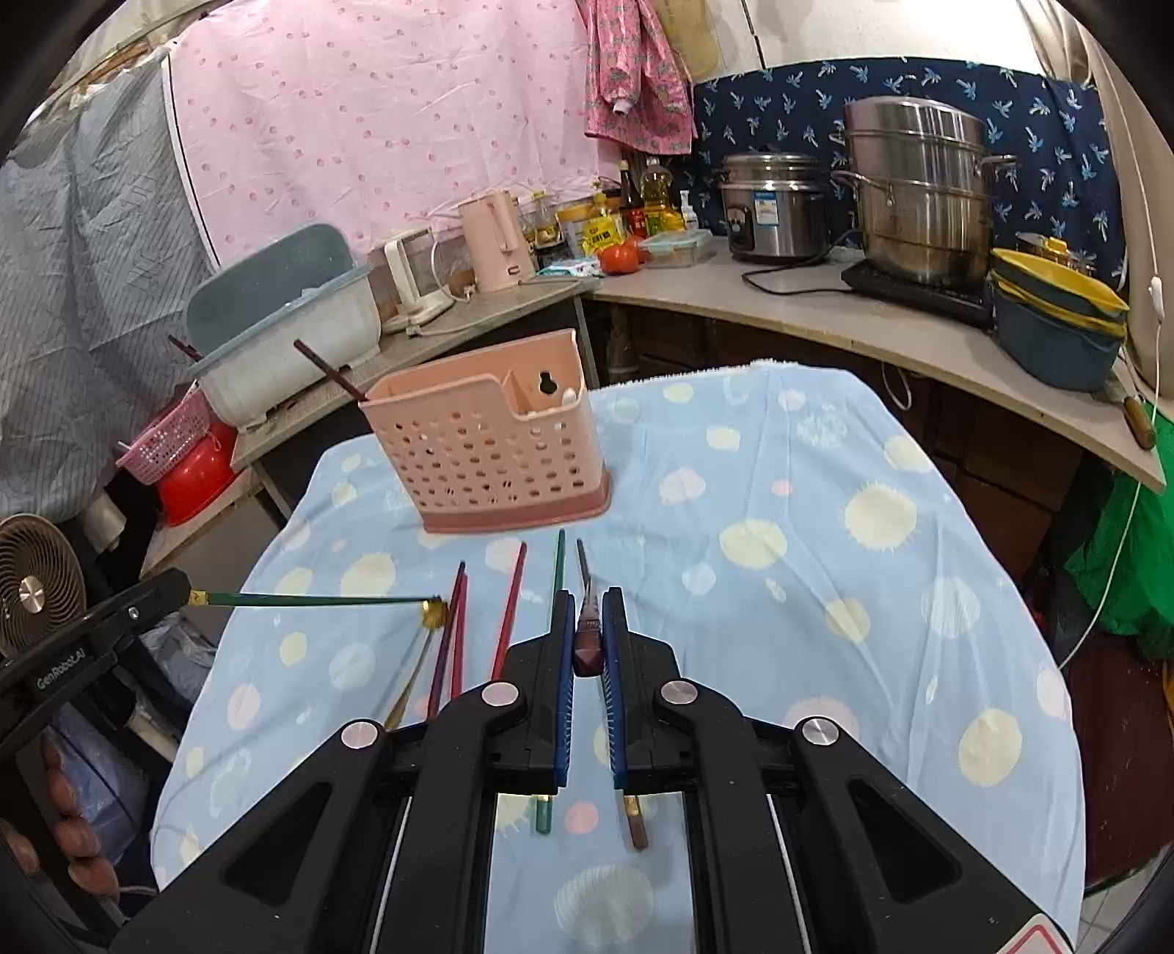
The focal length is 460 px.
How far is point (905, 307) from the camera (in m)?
0.583
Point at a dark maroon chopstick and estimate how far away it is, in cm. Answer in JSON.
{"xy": [332, 372], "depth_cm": 32.5}
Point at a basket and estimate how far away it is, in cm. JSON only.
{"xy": [486, 448], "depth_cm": 35.7}
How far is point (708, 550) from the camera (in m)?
0.328
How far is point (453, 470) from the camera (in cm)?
37.5
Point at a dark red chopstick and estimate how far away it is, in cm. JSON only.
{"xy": [511, 601], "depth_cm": 33.6}
